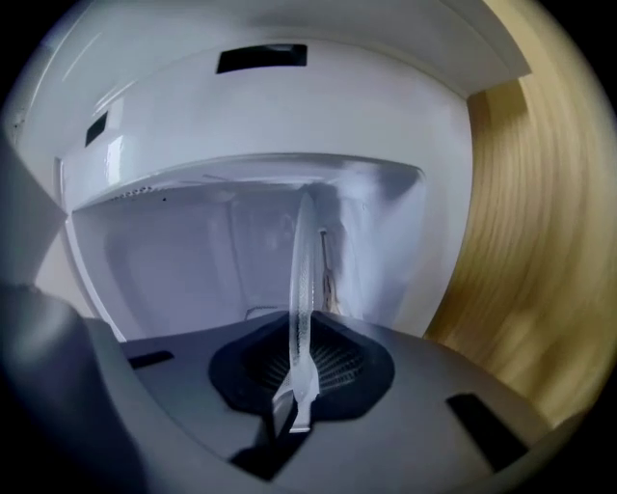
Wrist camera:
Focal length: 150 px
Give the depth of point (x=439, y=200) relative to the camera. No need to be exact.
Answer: Approximately 0.04m.
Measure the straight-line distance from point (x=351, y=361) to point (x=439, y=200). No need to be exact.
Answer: Approximately 0.09m.
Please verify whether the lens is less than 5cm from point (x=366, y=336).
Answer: No.
